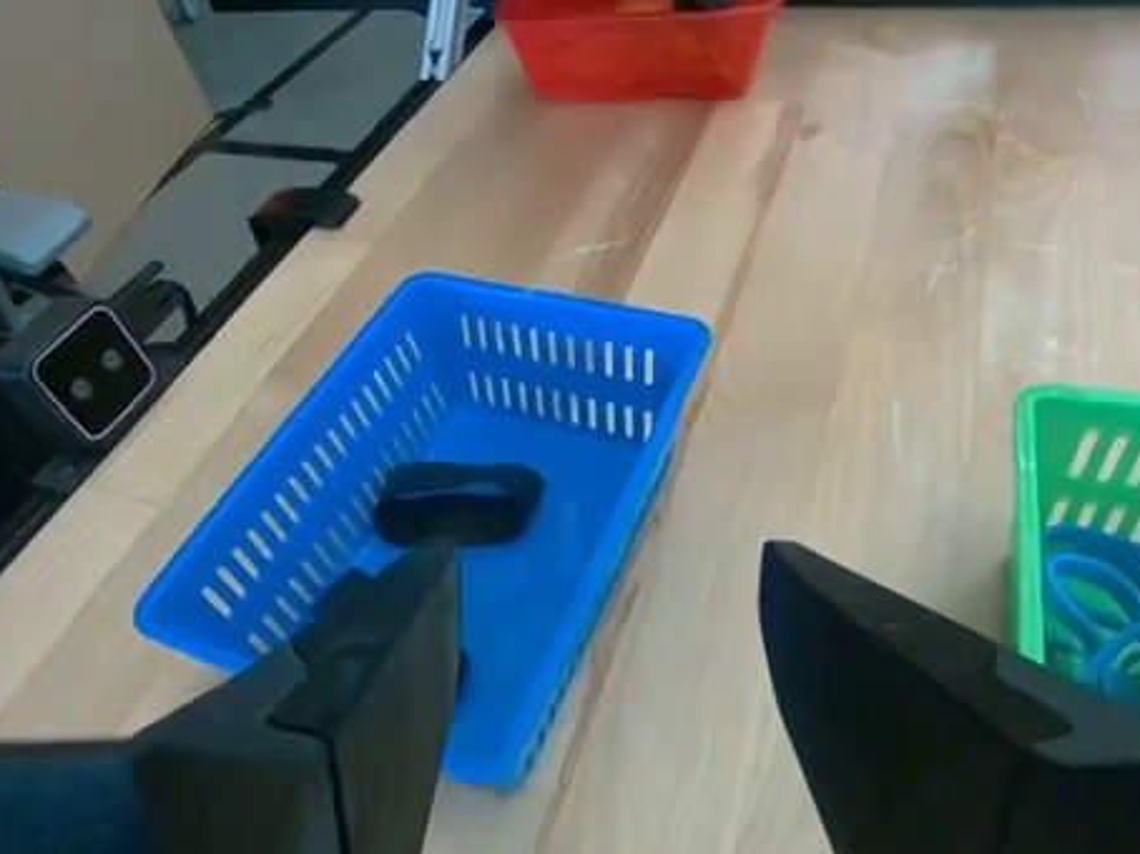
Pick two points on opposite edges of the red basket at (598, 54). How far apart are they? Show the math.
Physical span: about 13.2 cm
Opposite edges: (510, 40), (762, 40)
Span in pixels = 762 - 510 = 252 px
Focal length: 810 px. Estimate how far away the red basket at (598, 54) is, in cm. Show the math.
Distance = focal length * physical span / span in pixels = 810 * 13.2 / 252 = 42.4 cm
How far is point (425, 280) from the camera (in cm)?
28.7
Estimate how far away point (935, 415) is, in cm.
28.6
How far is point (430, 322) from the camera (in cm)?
29.3
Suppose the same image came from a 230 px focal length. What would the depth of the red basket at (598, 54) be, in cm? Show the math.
Distance = focal length * physical span / span in pixels = 230 * 13.2 / 252 = 12.0 cm
